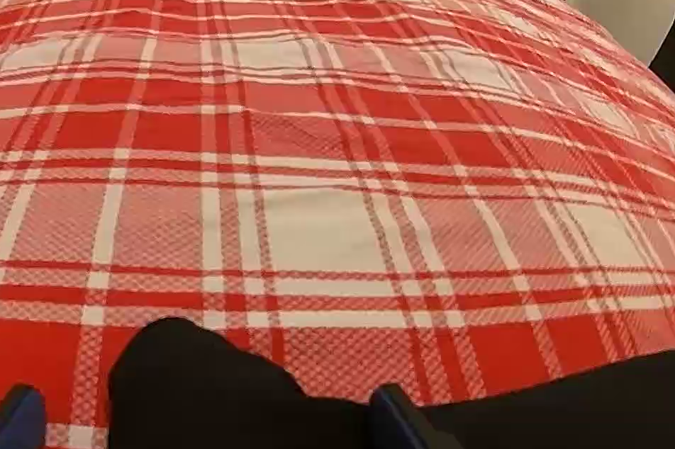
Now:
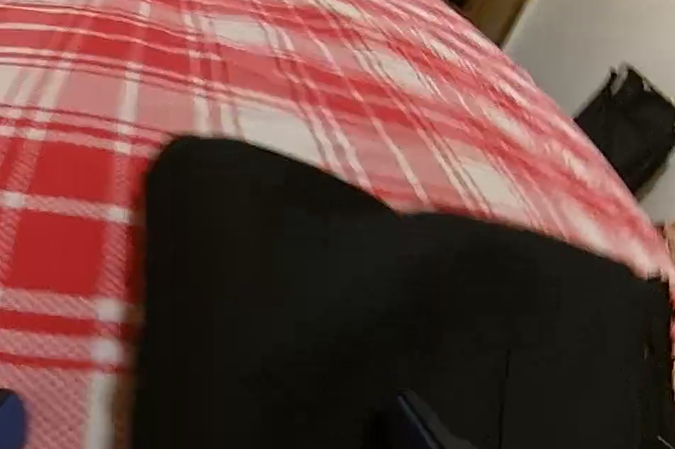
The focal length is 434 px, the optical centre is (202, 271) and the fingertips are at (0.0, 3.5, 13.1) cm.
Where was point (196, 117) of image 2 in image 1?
[203, 228]
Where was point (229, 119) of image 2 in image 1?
[250, 218]
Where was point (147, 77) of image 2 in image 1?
[139, 170]
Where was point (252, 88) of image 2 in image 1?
[286, 152]
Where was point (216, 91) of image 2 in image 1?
[235, 170]
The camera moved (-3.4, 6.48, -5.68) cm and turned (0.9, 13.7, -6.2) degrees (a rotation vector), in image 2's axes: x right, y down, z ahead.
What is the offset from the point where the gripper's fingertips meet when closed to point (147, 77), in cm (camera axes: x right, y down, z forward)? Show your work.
Match in image 1: (139, 170)
Lens distortion: large, but it has little effect on this depth
Without the rotation = (139, 170) rotated by (-0.9, -13.7, 6.2) degrees = (40, 159)
Shift in x = 40 - 147 = -107 px
Pixels from centre = 40 - 202 = -162 px
Depth = (focal length * move right - pixels from centre * move ahead) / shift = (434 * (-3.4) - (-162) * (-5.68)) / (-107) = (-1475.6 - 920.16) / (-107) = -2395.76 / (-107) = 22.4 cm
Right of the camera: about -3.1 cm
Down from the camera: about -10.8 cm
From the fingertips = (right, down, depth) - fingertips = (-3.1, -10.8, 22.4) - (0.0, 3.5, 13.1) = (-3.1, -14.3, 9.3) cm
Would closing now pinch that exact spot? no
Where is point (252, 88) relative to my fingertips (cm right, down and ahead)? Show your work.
Match in image 1: (286, 152)
Lens distortion: too large to triangulate
Depth by eye: about 25.6 cm
Right of the camera: about 3.2 cm
Down from the camera: about -11.5 cm
From the fingertips = (right, down, depth) - fingertips = (3.2, -11.5, 25.6) - (0.0, 3.5, 13.1) = (3.2, -15.0, 12.5) cm
Would closing now pinch that exact spot? no
